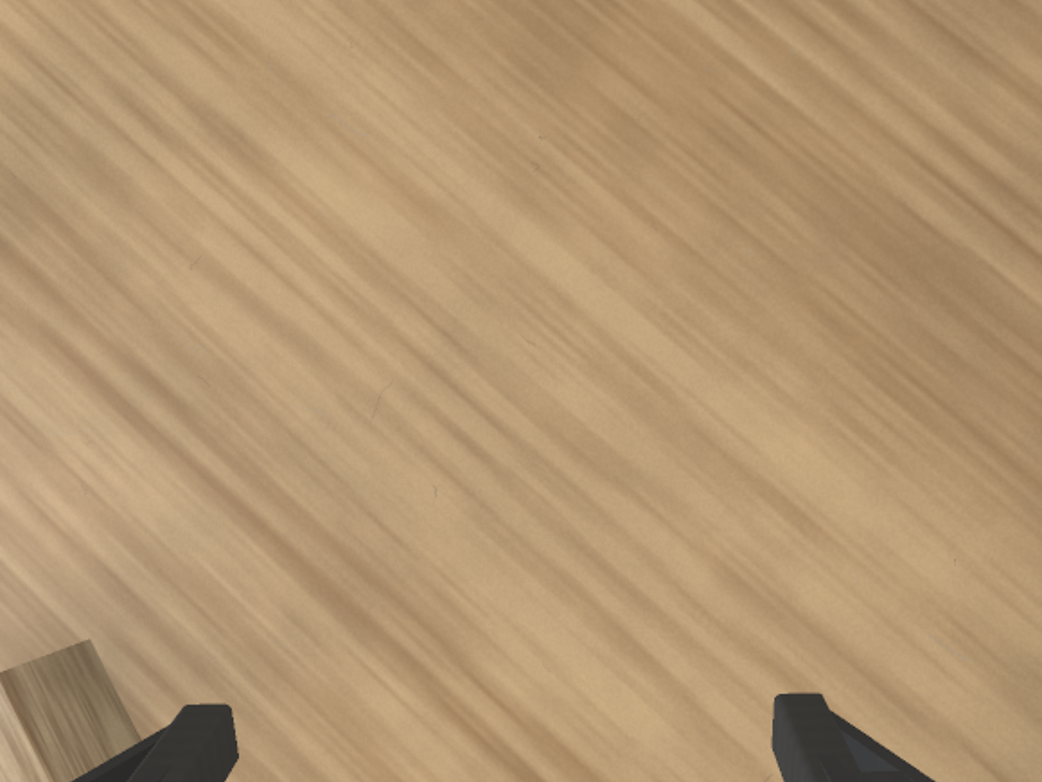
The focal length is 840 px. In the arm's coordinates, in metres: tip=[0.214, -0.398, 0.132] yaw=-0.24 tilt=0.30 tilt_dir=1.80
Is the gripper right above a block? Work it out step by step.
Block: pixel (56, 725)
Going straight down, the gripper lands at: (592, 578)
Offset right in the picture ≈ -0.125 m
Offset up in the picture ≈ -0.032 m
Picture right, in the arm's axes = (cos(yaw), sin(yaw)) = (cos(-0.24), sin(-0.24)) = (0.971, -0.238)
Picture up, in the arm's axes = (-sin(yaw), cos(yaw)) = (0.238, 0.971)
Move = offset right · picture right + offset up · picture up = -0.125 · (0.971, -0.238) + (-0.032) · (0.238, 0.971) = (-0.129, -0.001) m
Target = tip + move = (0.214, -0.398) + (-0.129, -0.001) = (0.085, -0.399) m
Length of the move = √((-0.129)² + (-0.001)²) = 0.129 m
Lined up (within 0.02 m)? 0.129 ≥ 0.02, so no
